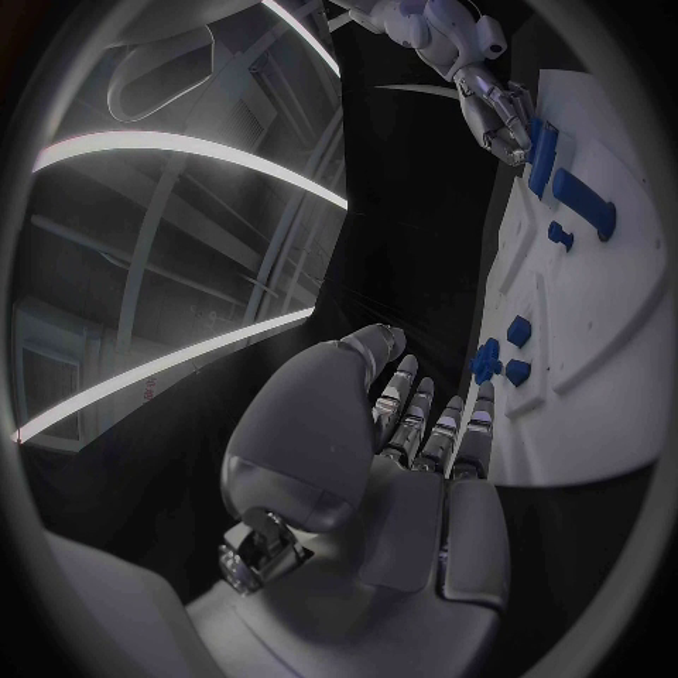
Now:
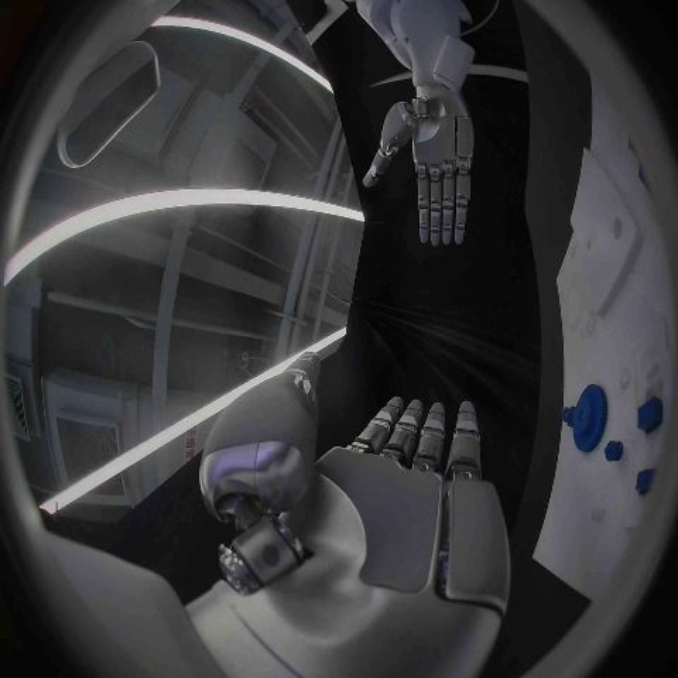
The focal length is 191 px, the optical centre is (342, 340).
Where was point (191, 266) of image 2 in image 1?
[173, 213]
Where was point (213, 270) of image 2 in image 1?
[194, 222]
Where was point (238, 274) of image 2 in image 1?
[217, 232]
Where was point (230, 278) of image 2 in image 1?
[209, 235]
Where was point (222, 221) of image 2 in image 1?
[211, 175]
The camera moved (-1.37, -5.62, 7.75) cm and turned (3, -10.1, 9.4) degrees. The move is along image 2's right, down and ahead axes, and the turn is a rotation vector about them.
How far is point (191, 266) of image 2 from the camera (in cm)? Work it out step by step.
Same point in image 1: (173, 213)
Lens distortion: too large to triangulate
Depth ≈ 154.1 cm
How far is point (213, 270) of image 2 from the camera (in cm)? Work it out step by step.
Same point in image 1: (194, 222)
Lens distortion: too large to triangulate
Depth ≈ 173.6 cm
